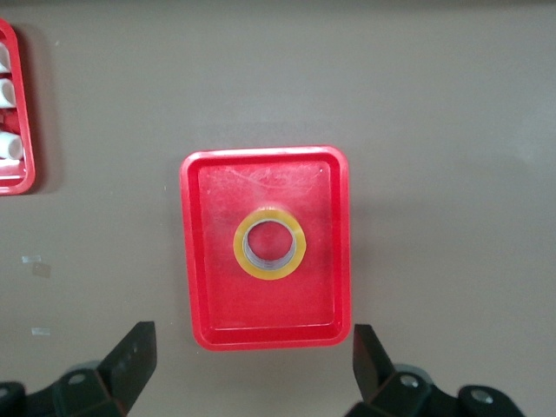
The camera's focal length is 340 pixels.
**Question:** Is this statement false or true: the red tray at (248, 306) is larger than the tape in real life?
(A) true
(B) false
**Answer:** A

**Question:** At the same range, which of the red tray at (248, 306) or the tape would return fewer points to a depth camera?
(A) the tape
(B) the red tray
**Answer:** A

